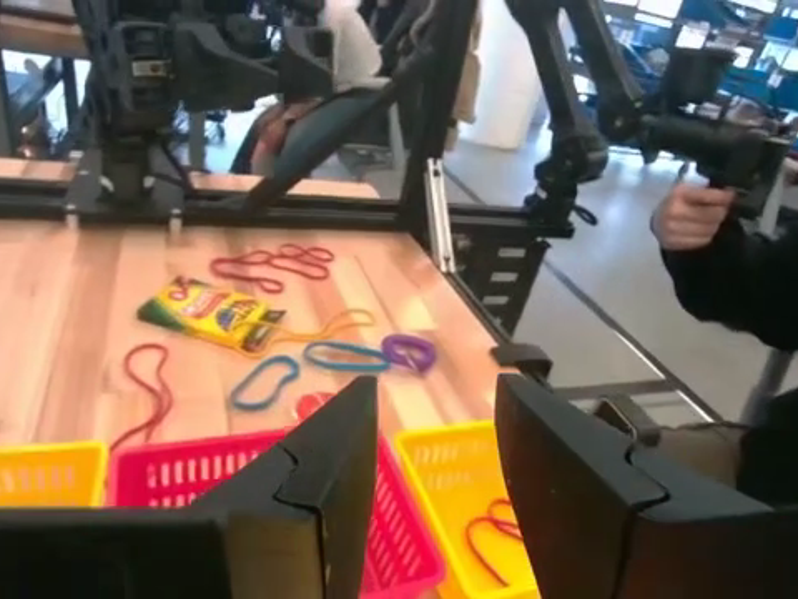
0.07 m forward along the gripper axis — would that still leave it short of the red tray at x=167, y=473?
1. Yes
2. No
1
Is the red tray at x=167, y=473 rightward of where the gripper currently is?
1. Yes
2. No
2
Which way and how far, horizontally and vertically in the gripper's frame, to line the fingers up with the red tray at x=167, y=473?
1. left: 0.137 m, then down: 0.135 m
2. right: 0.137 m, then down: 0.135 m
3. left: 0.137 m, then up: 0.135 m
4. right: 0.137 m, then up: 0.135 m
1
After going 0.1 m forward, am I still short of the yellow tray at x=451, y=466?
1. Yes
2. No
1
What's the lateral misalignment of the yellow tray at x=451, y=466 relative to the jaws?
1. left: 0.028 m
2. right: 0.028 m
2
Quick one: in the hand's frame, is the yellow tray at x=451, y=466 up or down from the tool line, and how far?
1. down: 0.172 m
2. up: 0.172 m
1
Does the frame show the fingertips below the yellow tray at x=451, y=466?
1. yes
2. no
2
